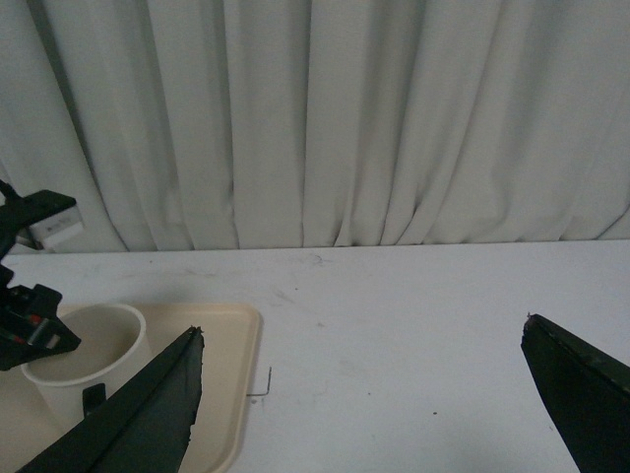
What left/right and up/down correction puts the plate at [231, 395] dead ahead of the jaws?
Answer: left by 3.6 inches; down by 10.0 inches
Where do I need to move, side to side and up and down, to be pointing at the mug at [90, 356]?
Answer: left by 9.2 inches; down by 8.8 inches
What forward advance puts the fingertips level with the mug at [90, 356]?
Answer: about 7.9 inches
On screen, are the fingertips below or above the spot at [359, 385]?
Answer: above
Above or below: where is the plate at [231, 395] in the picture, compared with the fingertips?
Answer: below
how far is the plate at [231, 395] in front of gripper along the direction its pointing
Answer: about 7.1 inches
